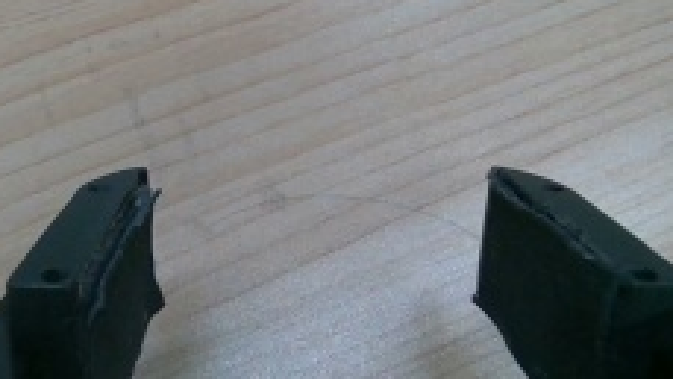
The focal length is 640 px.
- Could you check which is nearer to the camera, pixel (404, 45) or pixel (448, 301)?
A) pixel (448, 301)
B) pixel (404, 45)
- A)
- Could you check which is nearer to the camera, pixel (154, 118) or pixel (195, 330)?
A) pixel (154, 118)
B) pixel (195, 330)
- B)
- Work out how far pixel (280, 204) is from the camera's viewpoint.
A) 13 cm
B) 7 cm
- A)
- In the actual world, pixel (195, 330) is how far from pixel (407, 280)?
A) 4 cm
B) 2 cm
- A)
- Along the viewing direction, how far away is pixel (362, 301)?
A) 21 cm
B) 12 cm
- B)
